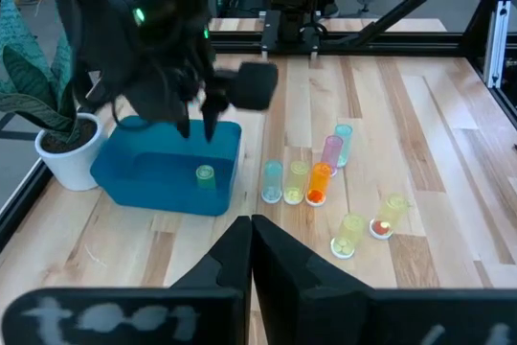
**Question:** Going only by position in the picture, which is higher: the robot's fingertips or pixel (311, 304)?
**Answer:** the robot's fingertips

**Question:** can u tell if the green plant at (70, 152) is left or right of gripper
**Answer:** left

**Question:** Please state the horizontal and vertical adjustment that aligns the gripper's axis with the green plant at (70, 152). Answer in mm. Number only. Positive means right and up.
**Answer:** [-219, -58]

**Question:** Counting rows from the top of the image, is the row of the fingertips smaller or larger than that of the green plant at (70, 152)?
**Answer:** larger

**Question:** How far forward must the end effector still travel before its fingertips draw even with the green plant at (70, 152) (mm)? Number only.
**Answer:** 302

